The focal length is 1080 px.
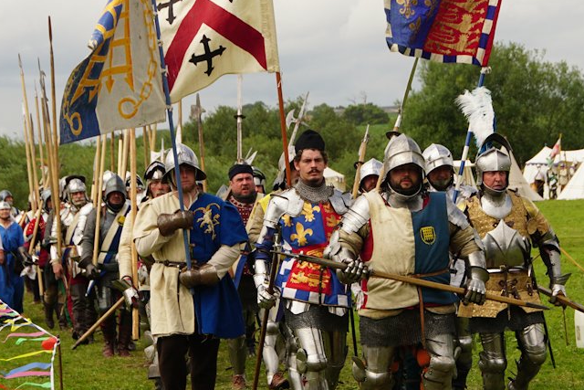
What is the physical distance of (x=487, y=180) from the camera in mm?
7509

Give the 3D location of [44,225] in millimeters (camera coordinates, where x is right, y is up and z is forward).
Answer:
(-3666, -448, 16135)

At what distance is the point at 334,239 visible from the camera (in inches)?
269

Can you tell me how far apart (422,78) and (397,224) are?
54157mm

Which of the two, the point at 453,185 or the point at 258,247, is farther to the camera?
the point at 453,185

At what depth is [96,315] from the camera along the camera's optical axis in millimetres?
12842

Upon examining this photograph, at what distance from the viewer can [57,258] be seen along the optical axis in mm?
11807

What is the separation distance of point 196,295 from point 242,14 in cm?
203

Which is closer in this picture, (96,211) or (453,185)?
(453,185)

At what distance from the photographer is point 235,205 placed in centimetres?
1027

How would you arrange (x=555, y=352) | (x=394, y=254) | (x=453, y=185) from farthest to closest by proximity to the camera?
(x=555, y=352), (x=453, y=185), (x=394, y=254)

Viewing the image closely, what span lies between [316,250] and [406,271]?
3.09 feet

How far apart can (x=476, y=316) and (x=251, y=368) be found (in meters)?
3.94

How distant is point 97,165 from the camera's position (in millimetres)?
11625

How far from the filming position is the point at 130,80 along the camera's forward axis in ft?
24.6

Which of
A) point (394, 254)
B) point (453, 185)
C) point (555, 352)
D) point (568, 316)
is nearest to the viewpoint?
point (394, 254)

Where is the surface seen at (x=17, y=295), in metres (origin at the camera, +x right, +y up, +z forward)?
(-4.24, -1.56, 16.86)

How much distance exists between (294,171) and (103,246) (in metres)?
2.81

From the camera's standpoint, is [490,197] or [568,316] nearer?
[490,197]

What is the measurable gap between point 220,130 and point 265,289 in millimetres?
55219

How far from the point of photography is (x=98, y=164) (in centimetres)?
1152

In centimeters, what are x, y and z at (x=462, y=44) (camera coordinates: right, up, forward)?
(131, 115, 830)

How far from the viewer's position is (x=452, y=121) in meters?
58.4
